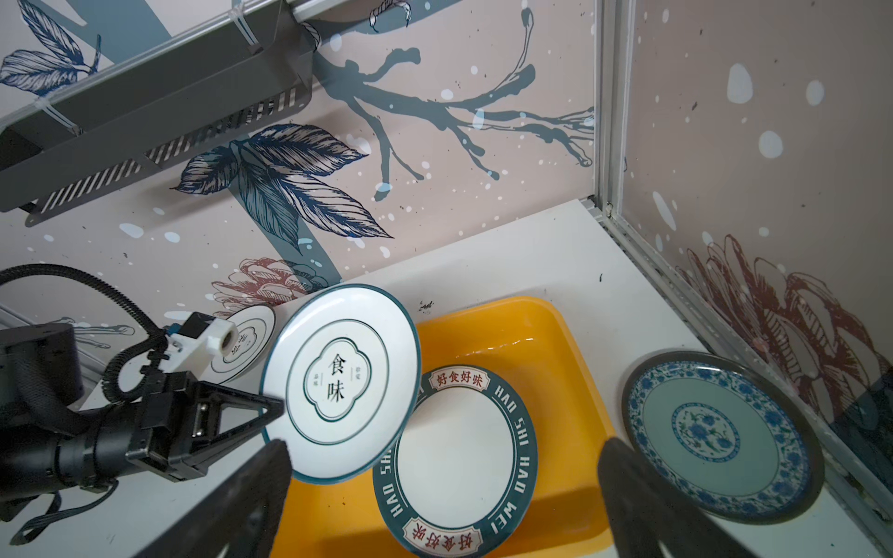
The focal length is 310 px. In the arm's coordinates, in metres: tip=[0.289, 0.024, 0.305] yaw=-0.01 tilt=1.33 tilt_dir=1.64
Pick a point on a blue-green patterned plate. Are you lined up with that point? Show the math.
Blue-green patterned plate: pixel (720, 435)
Where the gripper would land if lowered vertically: below the image
Offset right in the image ≈ 0.193 m
Offset up in the image ≈ 0.100 m
Image right, in the arm's axes = (cos(yaw), sin(yaw)) = (cos(-0.01), sin(-0.01)) = (1.000, -0.010)
Image up, in the arm's axes = (-sin(yaw), cos(yaw)) = (0.010, 1.000)
Move = offset right · image right + offset up · image up = 0.193 · (1.000, -0.010) + 0.100 · (0.010, 1.000) = (0.194, 0.098) m
Goal = tip + move = (0.289, 0.024) + (0.194, 0.098) = (0.483, 0.122) m
Distance to move = √(0.194² + 0.098²) = 0.217 m
Lined up (within 0.02 m)? 0.217 ≥ 0.02, so no
